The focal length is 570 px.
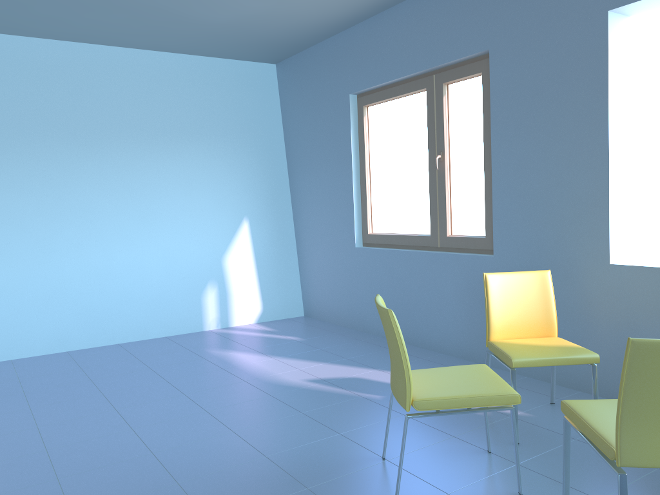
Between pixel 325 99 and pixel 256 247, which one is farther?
pixel 256 247

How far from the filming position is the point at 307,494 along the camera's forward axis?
2.14 meters

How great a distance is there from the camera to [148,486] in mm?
2254

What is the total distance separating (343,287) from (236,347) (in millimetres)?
1095

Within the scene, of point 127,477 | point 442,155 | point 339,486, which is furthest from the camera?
point 442,155

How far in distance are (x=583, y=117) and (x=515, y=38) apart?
2.19 feet

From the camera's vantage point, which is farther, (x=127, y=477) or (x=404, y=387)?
(x=127, y=477)

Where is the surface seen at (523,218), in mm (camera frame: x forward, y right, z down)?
(3356, 1137, -168)

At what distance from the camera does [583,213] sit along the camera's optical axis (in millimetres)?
3032

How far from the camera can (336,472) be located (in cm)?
230

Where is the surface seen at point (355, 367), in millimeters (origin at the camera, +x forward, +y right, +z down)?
(3766, 168, 792)

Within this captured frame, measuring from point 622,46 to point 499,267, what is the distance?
54.3 inches

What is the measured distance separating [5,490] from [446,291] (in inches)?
108

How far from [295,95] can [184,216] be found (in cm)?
156

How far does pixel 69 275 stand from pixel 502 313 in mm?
3385

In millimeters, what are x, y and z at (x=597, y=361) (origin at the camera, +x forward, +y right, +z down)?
(2475, 1160, 493)

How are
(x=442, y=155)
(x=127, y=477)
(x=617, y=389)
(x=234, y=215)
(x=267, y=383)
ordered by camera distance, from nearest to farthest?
(x=127, y=477), (x=617, y=389), (x=267, y=383), (x=442, y=155), (x=234, y=215)

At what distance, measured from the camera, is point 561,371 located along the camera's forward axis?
3217 mm

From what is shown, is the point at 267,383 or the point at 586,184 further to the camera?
the point at 267,383

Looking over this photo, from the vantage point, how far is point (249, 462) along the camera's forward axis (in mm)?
2426

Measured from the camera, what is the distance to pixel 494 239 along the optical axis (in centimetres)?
355

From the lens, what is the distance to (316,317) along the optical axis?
5415 millimetres

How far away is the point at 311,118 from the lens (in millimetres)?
5226
